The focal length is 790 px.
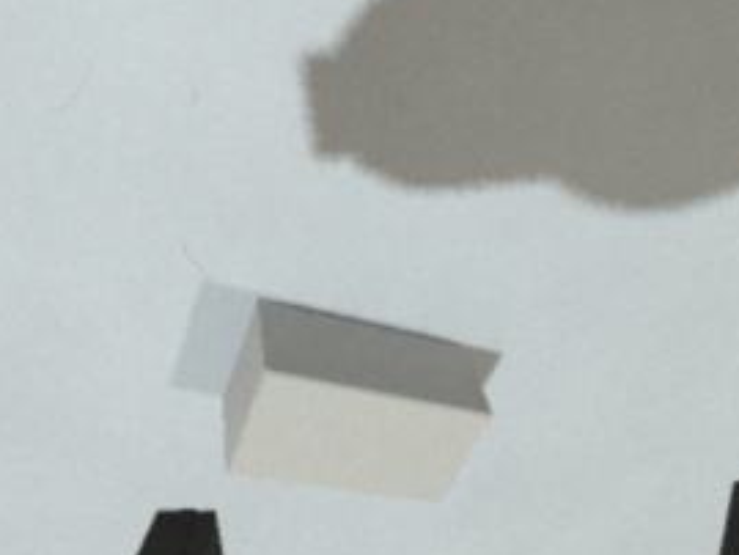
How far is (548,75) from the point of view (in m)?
0.199

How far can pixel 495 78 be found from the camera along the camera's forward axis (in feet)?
0.647

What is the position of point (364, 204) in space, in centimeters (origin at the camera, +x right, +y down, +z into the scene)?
(-0.1, -1.8, 20.9)

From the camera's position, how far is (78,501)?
0.247 metres

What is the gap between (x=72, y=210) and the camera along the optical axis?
19.7 centimetres

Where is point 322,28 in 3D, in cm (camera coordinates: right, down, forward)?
(-1.0, -5.5, 18.5)

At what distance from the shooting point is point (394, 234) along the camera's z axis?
0.706 ft

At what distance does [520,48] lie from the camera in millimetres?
194

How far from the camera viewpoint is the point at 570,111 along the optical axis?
20.5 centimetres

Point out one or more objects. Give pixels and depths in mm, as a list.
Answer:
- box (350, 405): 202 mm

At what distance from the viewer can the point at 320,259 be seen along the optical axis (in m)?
0.216
